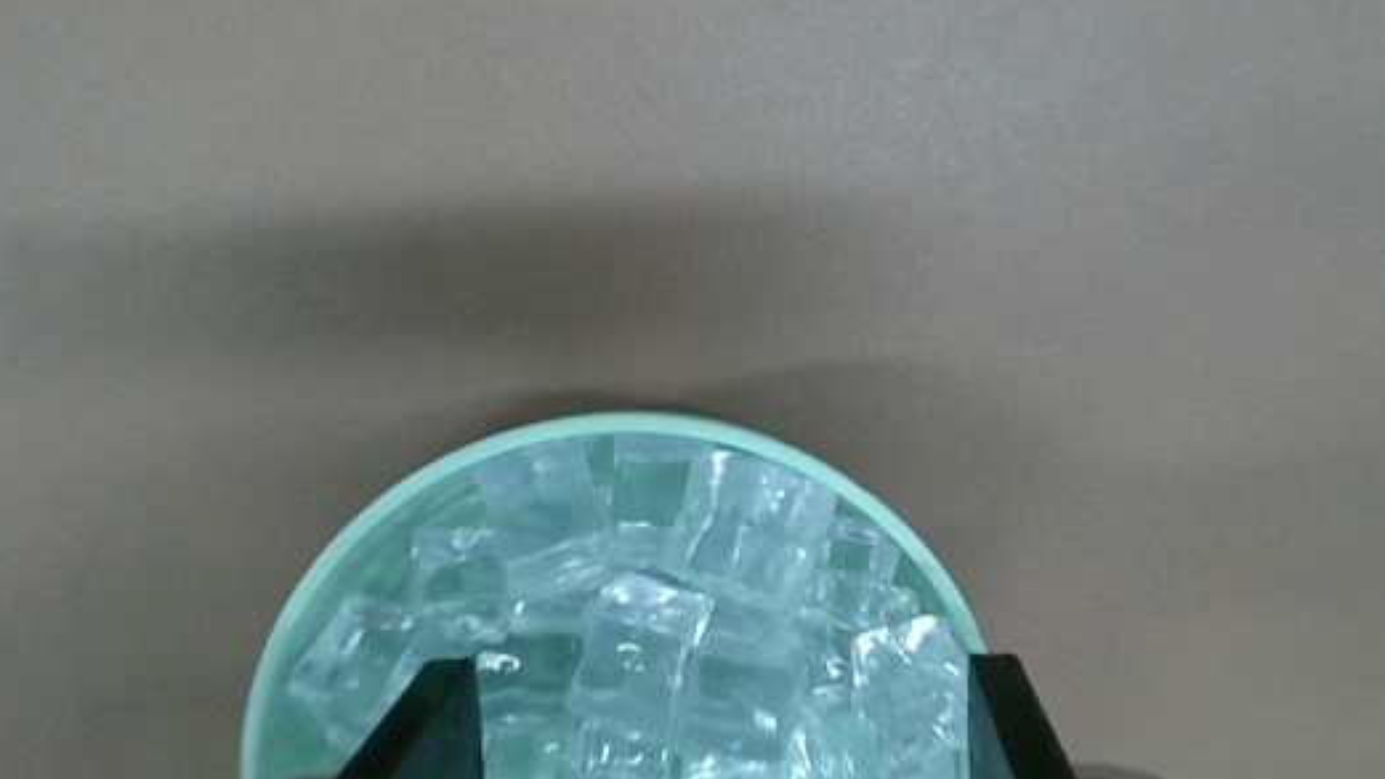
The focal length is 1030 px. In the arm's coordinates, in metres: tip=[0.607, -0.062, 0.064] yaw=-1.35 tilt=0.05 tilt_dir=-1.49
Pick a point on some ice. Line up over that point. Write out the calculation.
Ice: at (745, 541)
Going straight down, the gripper lands at: (723, 618)
Offset right in the image ≈ 0.004 m
Offset up in the image ≈ 0.015 m
Image right, in the arm's axes = (cos(yaw), sin(yaw)) = (cos(-1.35), sin(-1.35)) = (0.219, -0.976)
Image up, in the arm's axes = (-sin(yaw), cos(yaw)) = (0.976, 0.219)
Move = offset right × image right + offset up × image up = 0.004 × (0.219, -0.976) + 0.015 × (0.976, 0.219) = (0.016, -0.001) m
Target = tip + move = (0.607, -0.062) + (0.016, -0.001) = (0.623, -0.063) m
Length of the move = √(0.016² + (-0.001)²) = 0.016 m
Lined up to begin with (within 0.02 m)? 0.016 < 0.02, so yes
